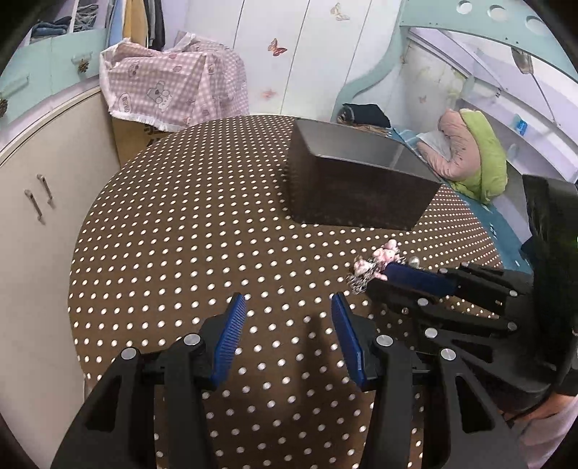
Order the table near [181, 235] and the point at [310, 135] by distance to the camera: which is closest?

table near [181, 235]

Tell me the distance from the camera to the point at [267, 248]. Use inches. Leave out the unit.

7.0

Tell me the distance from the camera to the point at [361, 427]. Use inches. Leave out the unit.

3.8

